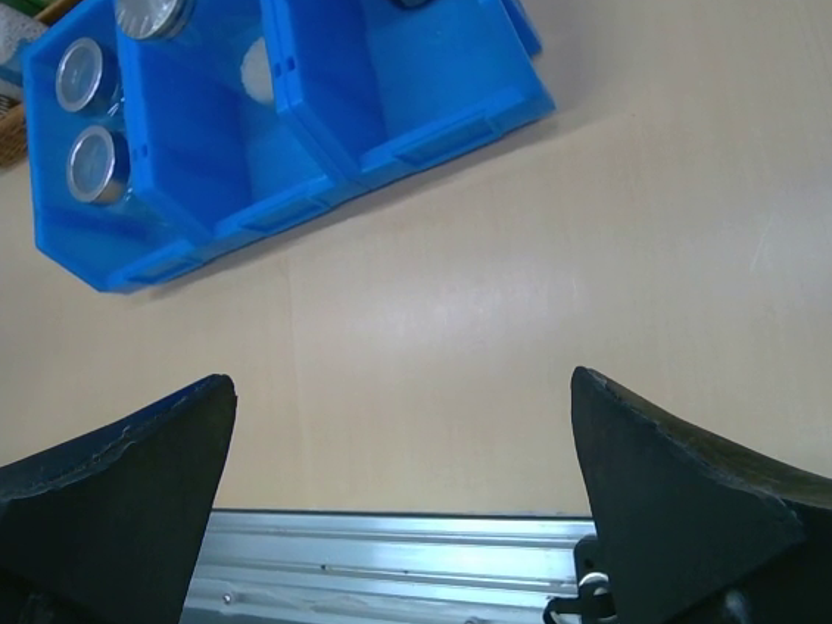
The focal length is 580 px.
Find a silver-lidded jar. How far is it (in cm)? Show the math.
Pixel: (89, 72)
Edge pixels: (88, 39), (88, 111)
Size in pixels = 111 - 39 = 72 px
Physical size: about 6.4 cm
Depth = focal length * physical size / size in pixels = 580 * 6.4 / 72 = 51.6 cm
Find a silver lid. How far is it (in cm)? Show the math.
Pixel: (99, 159)
Edge pixels: (97, 125), (97, 203)
Size in pixels = 203 - 125 = 78 px
Physical size: about 6.6 cm
Depth = focal length * physical size / size in pixels = 580 * 6.6 / 78 = 49.1 cm
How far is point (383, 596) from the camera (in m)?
0.450
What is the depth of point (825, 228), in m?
0.332
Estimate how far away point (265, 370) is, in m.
0.523
